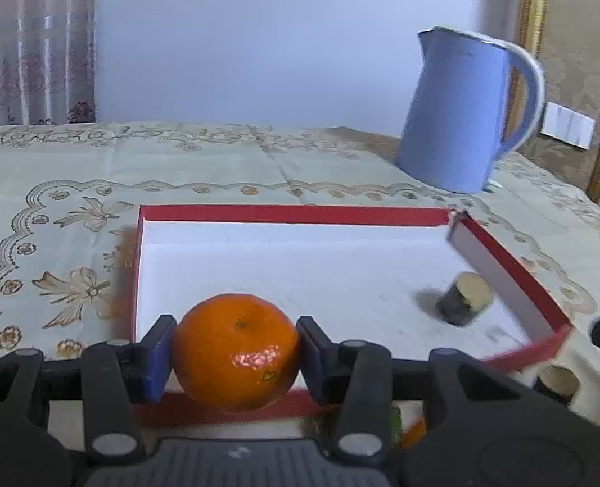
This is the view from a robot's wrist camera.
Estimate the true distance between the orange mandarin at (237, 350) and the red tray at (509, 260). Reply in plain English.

A straight line from the orange mandarin at (237, 350) to the red tray at (509, 260) would be 12.5 inches long.

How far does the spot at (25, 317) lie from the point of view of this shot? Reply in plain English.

Measured from the camera, the spot at (25, 317) is 9.1 inches away.

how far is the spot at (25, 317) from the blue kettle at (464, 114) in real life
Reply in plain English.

The vector from the blue kettle at (464, 114) to the spot at (25, 317) has a length of 22.3 inches.

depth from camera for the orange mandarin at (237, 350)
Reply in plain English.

In camera coordinates, the orange mandarin at (237, 350) has a depth of 4.8 inches.

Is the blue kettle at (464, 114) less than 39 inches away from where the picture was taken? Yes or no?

yes

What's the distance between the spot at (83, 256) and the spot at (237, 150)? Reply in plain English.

The segment joining the spot at (83, 256) and the spot at (237, 150) has a length of 12.4 inches.

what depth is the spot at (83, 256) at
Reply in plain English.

The range from the camera to the spot at (83, 256) is 11.9 inches.

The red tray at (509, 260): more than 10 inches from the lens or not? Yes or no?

yes

